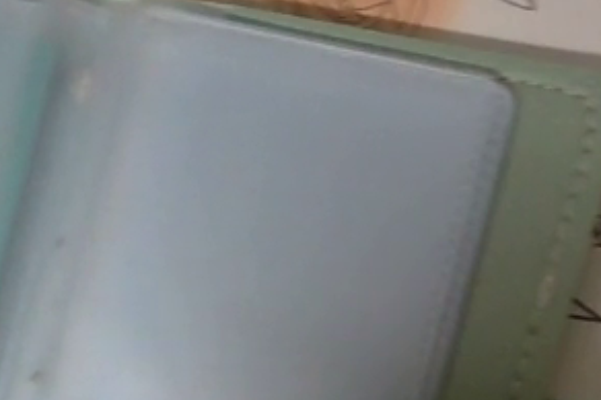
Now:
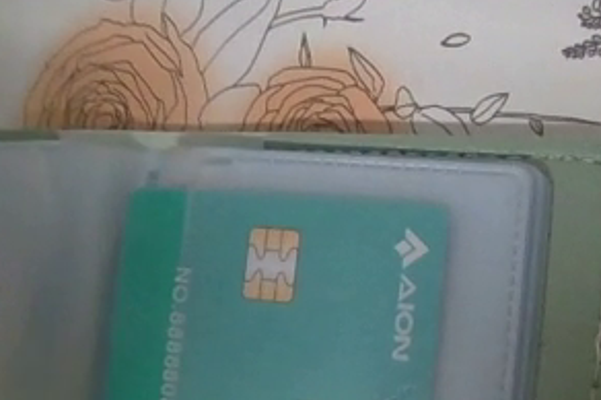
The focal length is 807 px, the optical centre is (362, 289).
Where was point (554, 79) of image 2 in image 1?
out of view
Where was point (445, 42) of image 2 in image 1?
out of view
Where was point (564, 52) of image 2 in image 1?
out of view
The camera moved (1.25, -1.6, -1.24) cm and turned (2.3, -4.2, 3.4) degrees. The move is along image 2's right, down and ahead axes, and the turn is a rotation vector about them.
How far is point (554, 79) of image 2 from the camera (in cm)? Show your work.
Same point in image 1: out of view, so can't triangulate
Depth by eye ≈ 11.8 cm
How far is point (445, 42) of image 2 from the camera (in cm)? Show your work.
Same point in image 1: out of view, so can't triangulate
Depth by eye ≈ 12.5 cm
